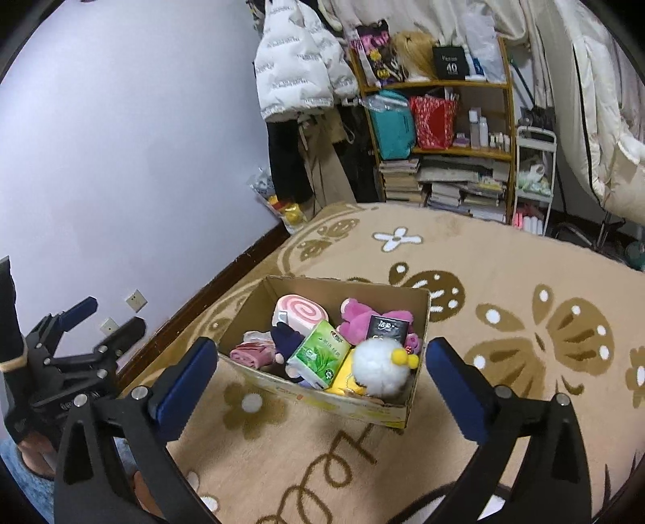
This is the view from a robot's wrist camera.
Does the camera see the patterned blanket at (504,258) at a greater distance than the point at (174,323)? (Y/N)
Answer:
N.
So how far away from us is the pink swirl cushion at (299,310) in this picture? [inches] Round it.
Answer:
14 inches.
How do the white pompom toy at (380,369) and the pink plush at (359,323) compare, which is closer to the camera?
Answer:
The white pompom toy.
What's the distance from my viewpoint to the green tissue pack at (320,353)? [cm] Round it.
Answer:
28 centimeters.
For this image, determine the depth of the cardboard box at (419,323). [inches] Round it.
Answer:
12 inches.
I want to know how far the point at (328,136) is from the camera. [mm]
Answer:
1114 millimeters.
